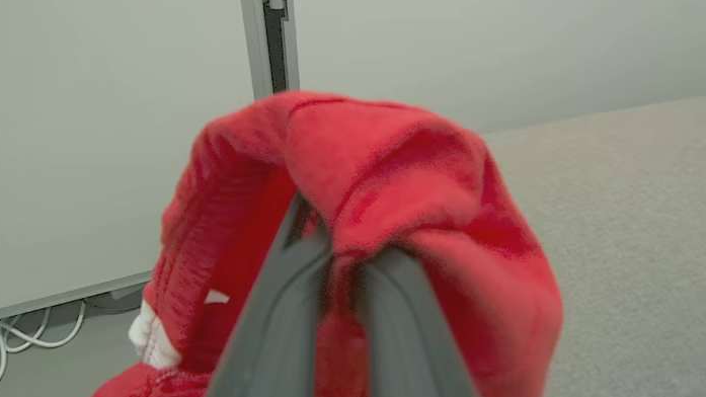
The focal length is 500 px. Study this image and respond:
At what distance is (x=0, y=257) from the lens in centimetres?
73.7

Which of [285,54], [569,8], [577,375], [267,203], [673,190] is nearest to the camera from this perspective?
[267,203]

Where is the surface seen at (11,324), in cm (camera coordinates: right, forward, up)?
(-58.4, 84.8, -21.6)

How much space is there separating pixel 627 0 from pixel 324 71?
59.6cm

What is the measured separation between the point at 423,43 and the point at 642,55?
1.639ft

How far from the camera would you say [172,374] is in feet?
0.503

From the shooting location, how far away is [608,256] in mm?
377

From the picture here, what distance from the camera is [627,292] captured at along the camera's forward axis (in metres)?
0.347

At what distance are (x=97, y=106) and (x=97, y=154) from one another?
7.4cm

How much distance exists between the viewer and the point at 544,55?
89.4cm

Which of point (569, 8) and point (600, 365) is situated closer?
point (600, 365)

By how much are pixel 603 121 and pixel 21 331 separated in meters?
0.950

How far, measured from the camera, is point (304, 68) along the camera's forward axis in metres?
0.756

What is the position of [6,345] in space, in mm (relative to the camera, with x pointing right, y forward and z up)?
(-568, 813, -242)

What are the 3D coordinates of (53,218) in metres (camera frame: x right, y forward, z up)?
(-0.451, 0.737, -0.030)

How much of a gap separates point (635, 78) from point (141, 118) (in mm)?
950

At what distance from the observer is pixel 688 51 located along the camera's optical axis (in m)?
1.012

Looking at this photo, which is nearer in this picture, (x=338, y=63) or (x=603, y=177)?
(x=603, y=177)

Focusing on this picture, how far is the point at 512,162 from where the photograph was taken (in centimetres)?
51.5

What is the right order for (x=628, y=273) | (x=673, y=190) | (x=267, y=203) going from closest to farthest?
(x=267, y=203), (x=628, y=273), (x=673, y=190)

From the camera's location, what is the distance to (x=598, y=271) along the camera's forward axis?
36.5 cm

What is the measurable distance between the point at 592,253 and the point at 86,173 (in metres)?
0.671

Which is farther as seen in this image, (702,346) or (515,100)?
(515,100)
